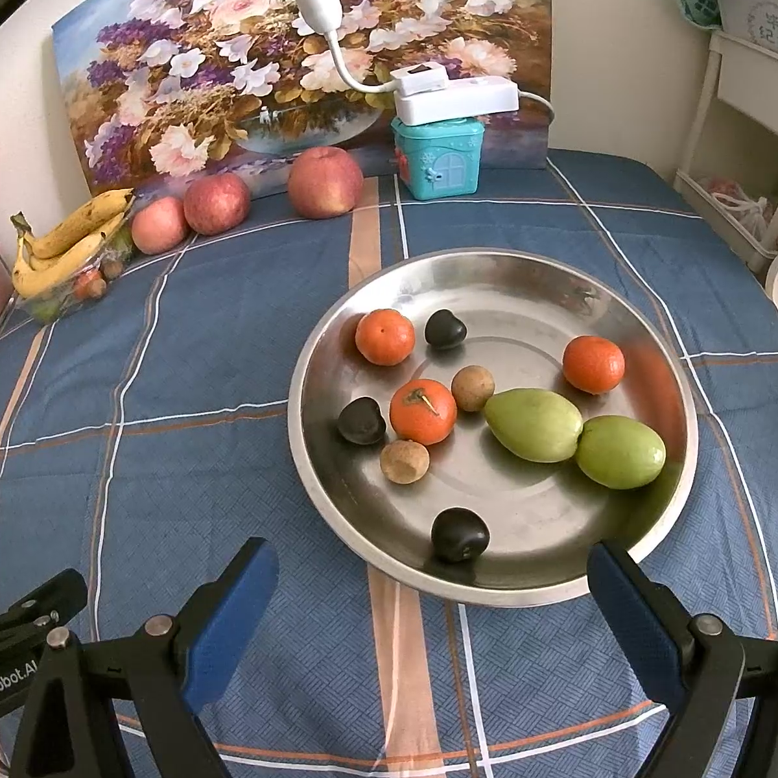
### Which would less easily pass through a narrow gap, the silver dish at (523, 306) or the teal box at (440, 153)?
The silver dish.

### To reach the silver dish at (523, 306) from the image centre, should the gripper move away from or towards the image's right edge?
Towards.

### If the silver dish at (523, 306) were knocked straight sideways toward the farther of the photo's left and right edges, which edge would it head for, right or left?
Left.

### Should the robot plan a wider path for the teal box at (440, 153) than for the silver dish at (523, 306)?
No.

